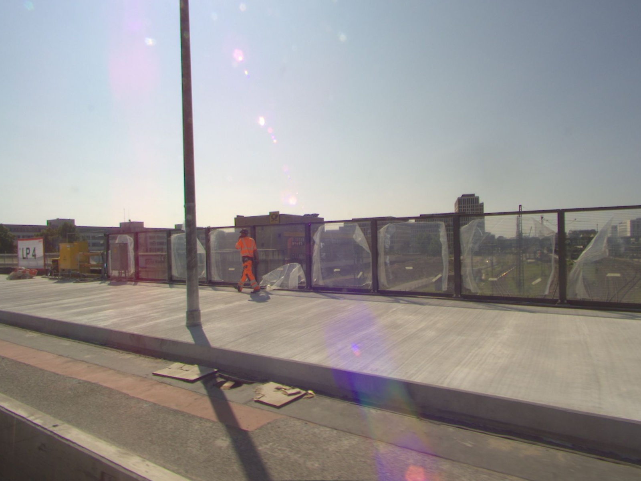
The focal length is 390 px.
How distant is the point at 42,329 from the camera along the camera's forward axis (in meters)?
7.96

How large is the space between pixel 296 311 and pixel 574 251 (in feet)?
18.2

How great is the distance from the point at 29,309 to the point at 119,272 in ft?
21.5

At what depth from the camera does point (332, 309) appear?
7.83 metres

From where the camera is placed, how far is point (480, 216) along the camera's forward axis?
856 centimetres

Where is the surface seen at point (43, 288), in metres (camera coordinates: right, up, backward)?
(-9.13, -1.53, -12.87)

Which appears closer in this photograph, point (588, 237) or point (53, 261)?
point (588, 237)

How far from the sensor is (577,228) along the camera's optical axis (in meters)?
7.64

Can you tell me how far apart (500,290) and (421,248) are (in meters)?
1.91

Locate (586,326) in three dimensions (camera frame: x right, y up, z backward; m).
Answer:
(4.04, -1.26, -5.98)

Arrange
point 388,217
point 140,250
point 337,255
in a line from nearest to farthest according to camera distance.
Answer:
point 388,217
point 337,255
point 140,250

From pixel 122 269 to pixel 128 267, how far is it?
24 centimetres

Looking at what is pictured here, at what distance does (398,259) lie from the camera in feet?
31.3

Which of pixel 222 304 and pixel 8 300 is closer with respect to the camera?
pixel 222 304

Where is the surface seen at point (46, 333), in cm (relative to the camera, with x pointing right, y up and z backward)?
(-537, -175, -763)

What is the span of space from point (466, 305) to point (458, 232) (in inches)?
64.9

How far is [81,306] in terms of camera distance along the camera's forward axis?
9053 millimetres

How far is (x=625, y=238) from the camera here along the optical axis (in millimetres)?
7263

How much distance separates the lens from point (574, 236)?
25.2 feet

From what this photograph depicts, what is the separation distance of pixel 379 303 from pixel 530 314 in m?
2.82

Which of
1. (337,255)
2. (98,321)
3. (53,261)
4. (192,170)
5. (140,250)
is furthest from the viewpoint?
(53,261)

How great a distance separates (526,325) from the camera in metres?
6.15

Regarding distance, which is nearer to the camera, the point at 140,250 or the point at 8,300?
the point at 8,300
